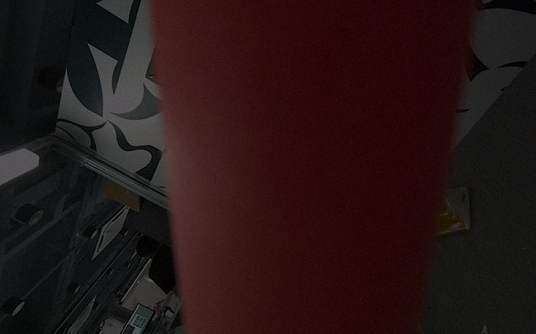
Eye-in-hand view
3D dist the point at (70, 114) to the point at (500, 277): 101 centimeters
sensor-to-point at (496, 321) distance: 39 centimeters
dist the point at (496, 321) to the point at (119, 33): 90 centimeters
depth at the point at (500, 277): 40 centimeters
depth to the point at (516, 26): 53 centimeters
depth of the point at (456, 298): 46 centimeters
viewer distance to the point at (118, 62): 69 centimeters
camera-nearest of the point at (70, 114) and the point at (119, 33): The point at (119, 33)
